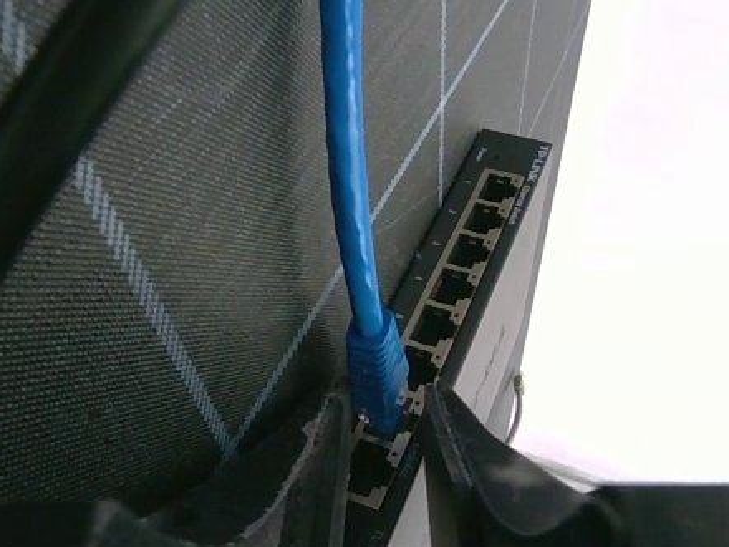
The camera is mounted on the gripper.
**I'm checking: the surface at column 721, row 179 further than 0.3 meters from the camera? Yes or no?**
Yes

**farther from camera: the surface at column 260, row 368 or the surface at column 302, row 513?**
The surface at column 260, row 368

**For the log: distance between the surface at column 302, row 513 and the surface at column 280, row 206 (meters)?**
0.049 meters

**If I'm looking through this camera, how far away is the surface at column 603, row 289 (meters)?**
0.627 meters

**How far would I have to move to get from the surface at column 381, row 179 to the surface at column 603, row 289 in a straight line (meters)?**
0.532 meters

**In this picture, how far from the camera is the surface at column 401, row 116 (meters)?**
0.150 meters

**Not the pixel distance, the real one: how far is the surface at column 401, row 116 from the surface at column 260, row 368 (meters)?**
0.068 meters

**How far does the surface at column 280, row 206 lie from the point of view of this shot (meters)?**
0.108 meters

